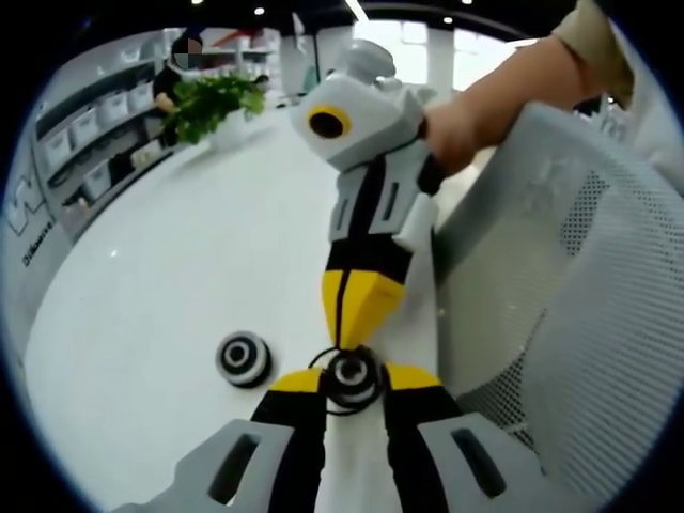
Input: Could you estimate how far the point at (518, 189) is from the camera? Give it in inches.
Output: 6.0
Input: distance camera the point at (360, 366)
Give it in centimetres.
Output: 12.8
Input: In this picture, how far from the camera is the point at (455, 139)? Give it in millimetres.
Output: 144
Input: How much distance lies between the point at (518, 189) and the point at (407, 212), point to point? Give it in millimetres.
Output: 127
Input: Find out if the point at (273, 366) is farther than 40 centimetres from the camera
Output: nope
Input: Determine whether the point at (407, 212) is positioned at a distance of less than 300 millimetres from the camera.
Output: yep
